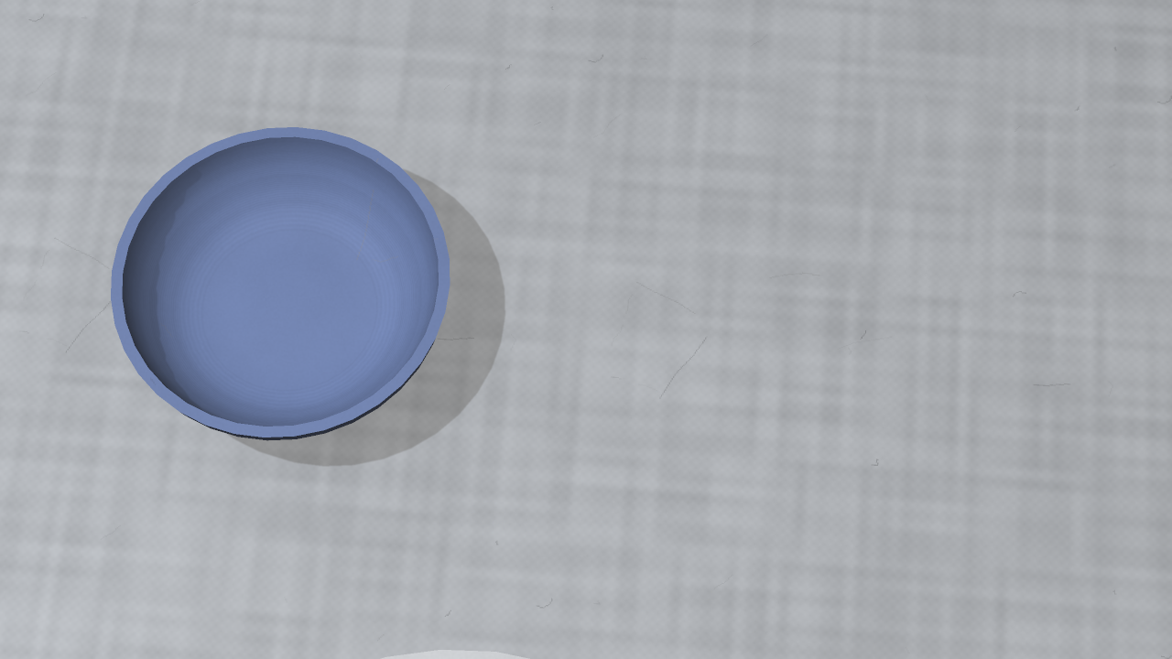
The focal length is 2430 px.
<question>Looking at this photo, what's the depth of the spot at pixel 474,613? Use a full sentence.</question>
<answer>The scene depth at the spot at pixel 474,613 is 24.8 in.</answer>
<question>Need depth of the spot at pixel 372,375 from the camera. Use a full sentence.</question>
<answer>From the lens, the spot at pixel 372,375 is about 25.5 in away.</answer>
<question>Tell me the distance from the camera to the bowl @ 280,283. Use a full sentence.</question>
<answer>The depth of the bowl @ 280,283 is 26.1 in.</answer>
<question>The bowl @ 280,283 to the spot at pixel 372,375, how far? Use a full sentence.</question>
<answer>Taking depth into account, the bowl @ 280,283 and the spot at pixel 372,375 are 1.5 in apart.</answer>
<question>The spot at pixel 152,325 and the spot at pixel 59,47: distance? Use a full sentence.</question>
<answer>The Euclidean distance from the spot at pixel 152,325 to the spot at pixel 59,47 measures 3.9 in.</answer>
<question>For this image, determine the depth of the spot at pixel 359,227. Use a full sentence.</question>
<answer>The spot at pixel 359,227 is at a depth of 26.2 in.</answer>
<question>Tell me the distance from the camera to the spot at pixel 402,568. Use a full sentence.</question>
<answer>The distance between the lens and the spot at pixel 402,568 is 25.0 in.</answer>
